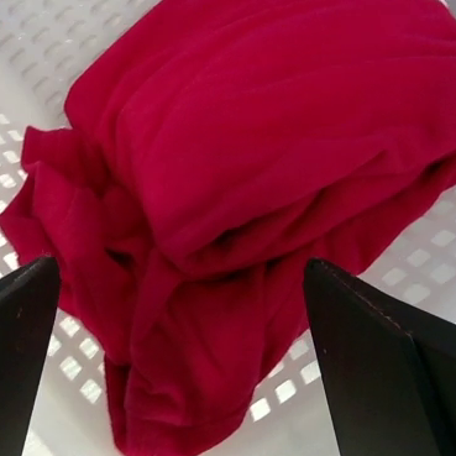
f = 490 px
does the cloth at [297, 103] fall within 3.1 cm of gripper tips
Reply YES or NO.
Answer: NO.
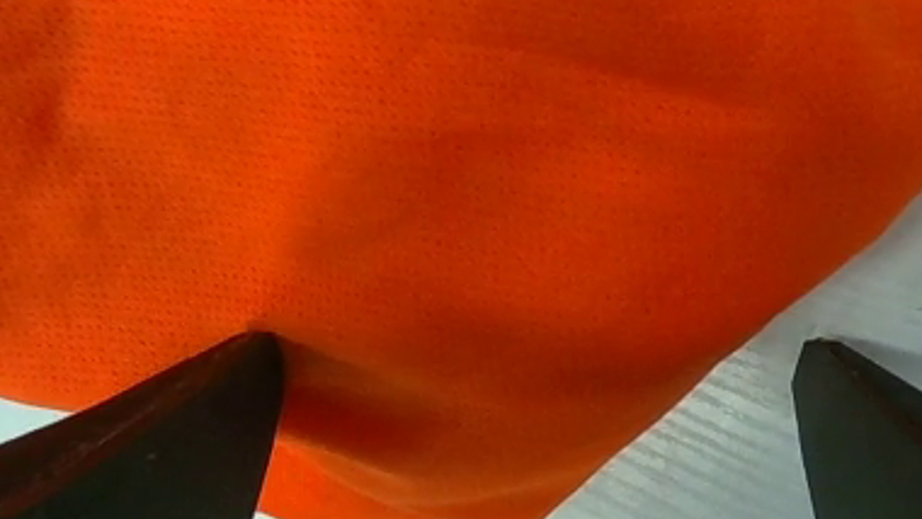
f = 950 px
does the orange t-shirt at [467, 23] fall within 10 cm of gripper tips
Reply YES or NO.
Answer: YES.
